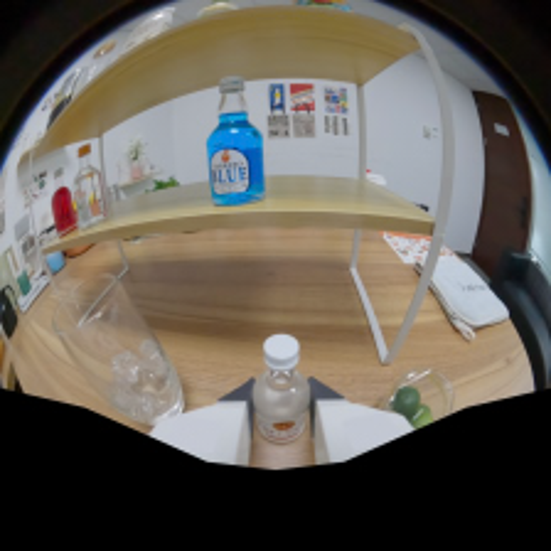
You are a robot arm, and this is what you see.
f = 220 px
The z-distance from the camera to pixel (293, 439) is 13.3 centimeters.
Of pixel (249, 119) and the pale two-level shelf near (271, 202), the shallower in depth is the pale two-level shelf near (271, 202).
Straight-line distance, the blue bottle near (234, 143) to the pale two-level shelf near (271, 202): 4.8 centimeters.
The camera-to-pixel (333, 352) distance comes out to 22.1 centimeters.
